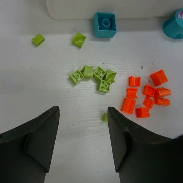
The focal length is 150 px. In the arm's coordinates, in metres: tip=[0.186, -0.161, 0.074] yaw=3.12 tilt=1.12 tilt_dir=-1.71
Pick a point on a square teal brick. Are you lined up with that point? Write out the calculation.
Square teal brick: pixel (105, 24)
Spot straight below the gripper: (76, 115)
Error right in the picture ≈ 0.044 m
Error up in the picture ≈ 0.143 m
Picture right, in the arm's axes = (cos(yaw), sin(yaw)) = (cos(3.12), sin(3.12)) = (-1.000, 0.022)
Picture up, in the arm's axes = (-sin(yaw), cos(yaw)) = (-0.022, -1.000)
Move = error right × picture right + error up × picture up = 0.044 × (-1.000, 0.022) + 0.143 × (-0.022, -1.000) = (-0.047, -0.142) m
Goal = tip + move = (0.186, -0.161) + (-0.047, -0.142) = (0.139, -0.303) m
Distance to move = √((-0.047)² + (-0.142)²) = 0.150 m
Lined up (within 0.02 m)? 0.150 ≥ 0.02, so no
